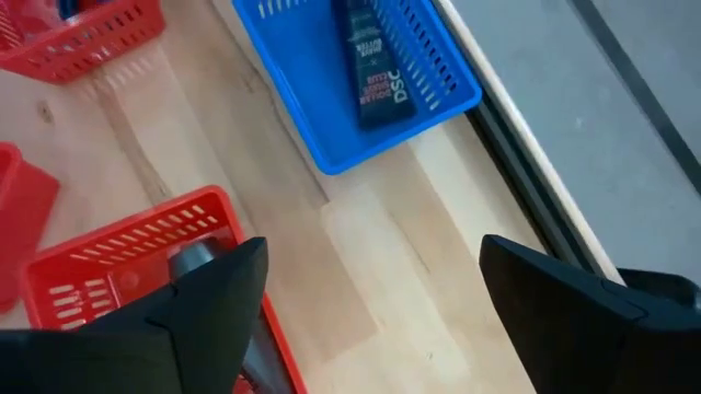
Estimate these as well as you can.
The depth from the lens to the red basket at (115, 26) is 8.9 in.
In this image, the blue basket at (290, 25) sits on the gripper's left.
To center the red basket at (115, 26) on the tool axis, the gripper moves 6.3 in to the left and 3.1 in up.
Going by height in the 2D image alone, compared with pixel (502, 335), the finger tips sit higher.
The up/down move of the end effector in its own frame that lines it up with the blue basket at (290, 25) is 3.2 in up.
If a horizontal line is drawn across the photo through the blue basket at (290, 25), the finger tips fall below it.
